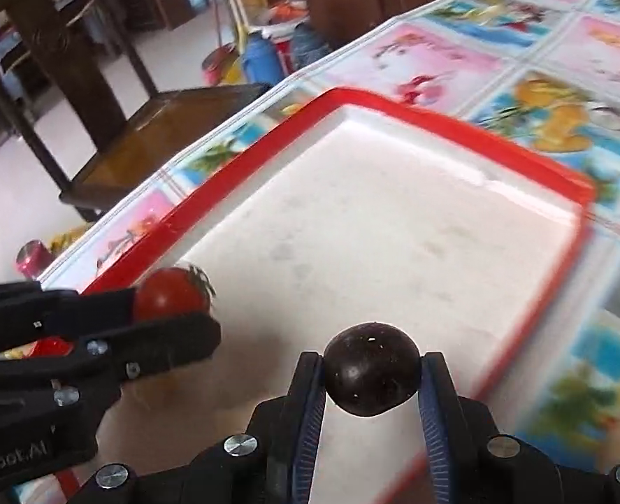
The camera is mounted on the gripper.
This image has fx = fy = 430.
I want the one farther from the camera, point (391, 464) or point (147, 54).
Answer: point (147, 54)
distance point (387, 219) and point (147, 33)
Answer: roughly 3928 millimeters
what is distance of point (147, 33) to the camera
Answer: roughly 3304 millimeters
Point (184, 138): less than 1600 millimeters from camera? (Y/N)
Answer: Y
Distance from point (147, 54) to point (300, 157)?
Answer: roughly 3187 millimeters
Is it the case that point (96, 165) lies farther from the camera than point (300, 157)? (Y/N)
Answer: Y
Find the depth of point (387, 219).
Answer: roughly 243 millimeters
